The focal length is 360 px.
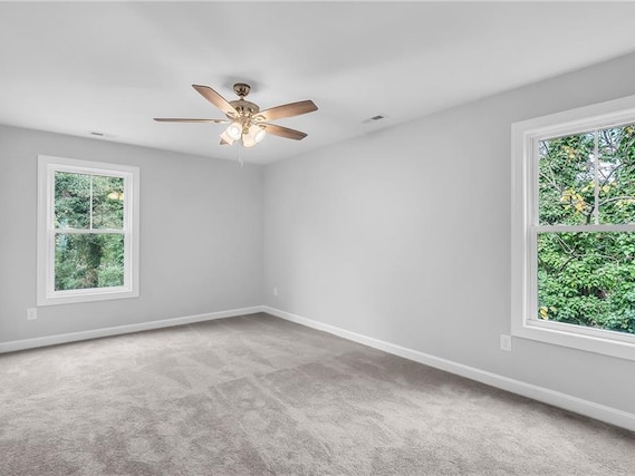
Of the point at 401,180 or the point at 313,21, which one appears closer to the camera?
the point at 313,21

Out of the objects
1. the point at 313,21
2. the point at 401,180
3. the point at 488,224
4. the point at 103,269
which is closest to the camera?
the point at 313,21

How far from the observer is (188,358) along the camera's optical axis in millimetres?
3695

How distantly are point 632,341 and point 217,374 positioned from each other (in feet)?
10.5

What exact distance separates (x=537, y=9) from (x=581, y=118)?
3.37 ft

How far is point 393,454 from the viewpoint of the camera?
2086 millimetres

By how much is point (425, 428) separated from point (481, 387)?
93 centimetres

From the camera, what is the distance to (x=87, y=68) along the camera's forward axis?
2.59 meters

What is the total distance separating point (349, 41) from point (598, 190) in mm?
2090

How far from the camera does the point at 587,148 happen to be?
272 cm

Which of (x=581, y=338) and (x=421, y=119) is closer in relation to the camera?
(x=581, y=338)

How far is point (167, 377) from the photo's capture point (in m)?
3.20

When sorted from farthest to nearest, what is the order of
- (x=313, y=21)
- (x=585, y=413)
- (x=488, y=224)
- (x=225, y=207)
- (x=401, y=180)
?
(x=225, y=207), (x=401, y=180), (x=488, y=224), (x=585, y=413), (x=313, y=21)

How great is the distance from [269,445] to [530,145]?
2948 mm

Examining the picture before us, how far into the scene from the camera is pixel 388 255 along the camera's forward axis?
3969 mm

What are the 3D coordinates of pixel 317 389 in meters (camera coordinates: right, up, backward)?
(0.00, -1.25, -2.96)

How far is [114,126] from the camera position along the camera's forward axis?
388 cm

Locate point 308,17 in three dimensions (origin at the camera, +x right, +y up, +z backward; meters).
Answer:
(-0.05, 1.24, -2.01)

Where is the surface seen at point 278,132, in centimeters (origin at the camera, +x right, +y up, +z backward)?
(-33, 91, -307)

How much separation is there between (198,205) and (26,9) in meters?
3.42

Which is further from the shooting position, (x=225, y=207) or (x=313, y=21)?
(x=225, y=207)

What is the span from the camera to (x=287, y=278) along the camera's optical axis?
18.0 ft

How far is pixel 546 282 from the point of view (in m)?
2.89
